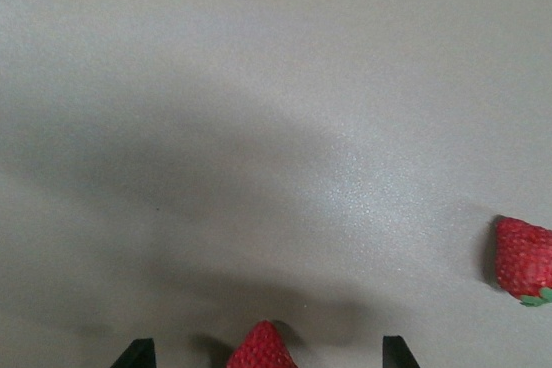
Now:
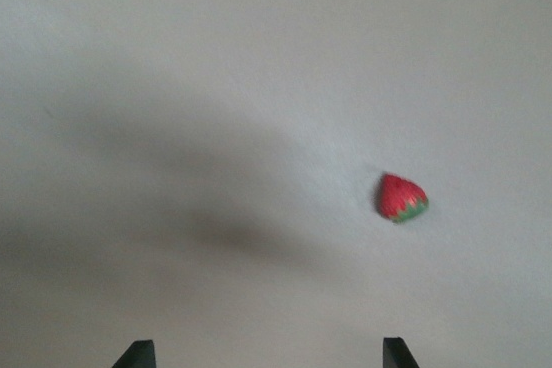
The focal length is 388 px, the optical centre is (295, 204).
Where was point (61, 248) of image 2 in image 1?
out of view
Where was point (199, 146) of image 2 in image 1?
[183, 175]
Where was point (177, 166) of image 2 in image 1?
[145, 210]
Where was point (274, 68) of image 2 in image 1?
[311, 40]
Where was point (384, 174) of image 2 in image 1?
[498, 219]
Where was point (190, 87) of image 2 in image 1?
[166, 74]
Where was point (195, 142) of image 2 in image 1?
[176, 169]
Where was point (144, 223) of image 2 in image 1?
[90, 308]
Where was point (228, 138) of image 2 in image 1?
[233, 161]
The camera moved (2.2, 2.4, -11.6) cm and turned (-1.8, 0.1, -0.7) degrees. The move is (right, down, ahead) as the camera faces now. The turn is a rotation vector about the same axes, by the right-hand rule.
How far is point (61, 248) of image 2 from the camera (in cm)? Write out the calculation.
Match in image 1: out of view, so can't triangulate
Estimated depth ≈ 27.7 cm
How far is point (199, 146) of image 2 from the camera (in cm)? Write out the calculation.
Match in image 1: (183, 175)
Lens distortion: small
Corrected for the turn = (183, 175) rotated by (1.8, -0.1, 0.7) degrees = (182, 161)
Parallax in x = 182 - 199 = -17 px
Pixels from centre = 182 - 295 = -113 px
Depth = (focal length * move right - pixels from centre * move ahead) / parallax = (388 * 2.2 - (-113) * (-11.6)) / (-17) = (853.6 - 1310.8) / (-17) = -457.2 / (-17) = 26.9 cm
